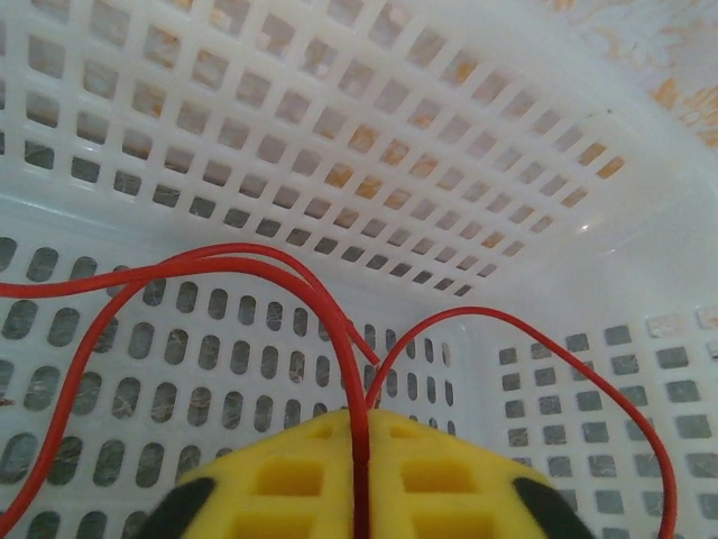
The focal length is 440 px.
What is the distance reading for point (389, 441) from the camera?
0.246ft

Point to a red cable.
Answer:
(359, 404)

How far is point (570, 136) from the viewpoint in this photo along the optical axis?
0.409 feet

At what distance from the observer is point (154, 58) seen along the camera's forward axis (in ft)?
0.327

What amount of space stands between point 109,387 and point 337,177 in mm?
85

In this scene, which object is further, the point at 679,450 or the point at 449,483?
the point at 679,450

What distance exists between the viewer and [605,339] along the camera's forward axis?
0.154 m

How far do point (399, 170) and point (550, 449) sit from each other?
0.365 ft

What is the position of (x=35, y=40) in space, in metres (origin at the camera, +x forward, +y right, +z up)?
(0.095, -0.072, 0.049)

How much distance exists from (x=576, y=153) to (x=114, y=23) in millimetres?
124

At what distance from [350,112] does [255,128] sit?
0.026 m

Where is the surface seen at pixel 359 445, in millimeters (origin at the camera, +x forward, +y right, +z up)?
(74, -1, -30)

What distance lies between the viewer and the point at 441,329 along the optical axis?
0.181 metres

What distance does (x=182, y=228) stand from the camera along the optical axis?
0.135 metres

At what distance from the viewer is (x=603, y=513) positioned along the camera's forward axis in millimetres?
137

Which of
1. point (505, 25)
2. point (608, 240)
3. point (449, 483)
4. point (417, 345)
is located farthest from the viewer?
point (417, 345)

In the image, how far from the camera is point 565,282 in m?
0.164
